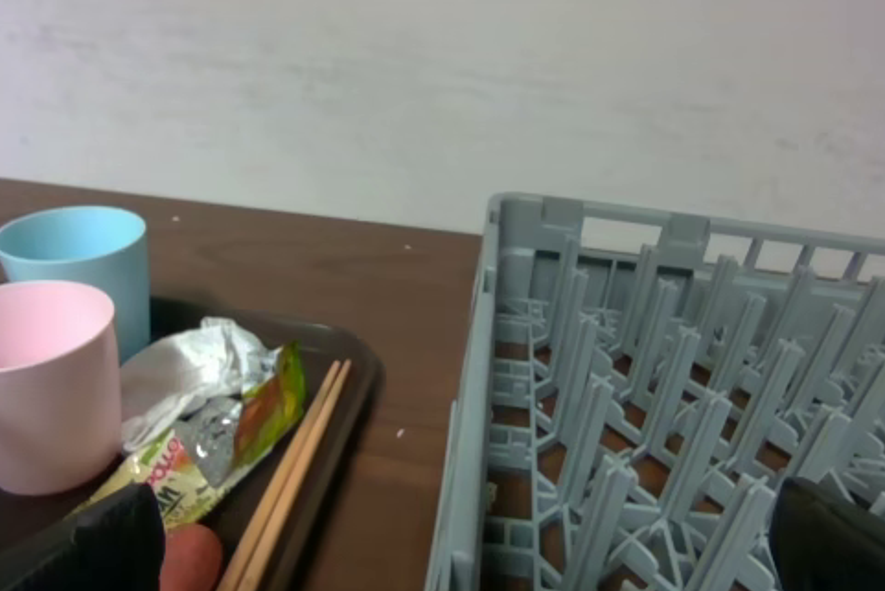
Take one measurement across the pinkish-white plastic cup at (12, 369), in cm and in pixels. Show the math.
Actual span ≈ 10.0 cm
Edges: (4, 284), (26, 494)
Apparent span = √((26 - 4)² + (494 - 284)²) = 211 px
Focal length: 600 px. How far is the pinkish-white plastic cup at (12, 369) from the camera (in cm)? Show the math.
Distance = focal length · actual span / apparent span = 600 · 10.0 / 211 = 28.4 cm
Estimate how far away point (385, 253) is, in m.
0.56
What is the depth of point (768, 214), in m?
0.59
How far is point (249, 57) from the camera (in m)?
0.54
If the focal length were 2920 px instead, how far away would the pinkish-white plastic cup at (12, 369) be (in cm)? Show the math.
Distance = focal length · actual span / apparent span = 2920 · 10.0 / 211 = 138.4 cm
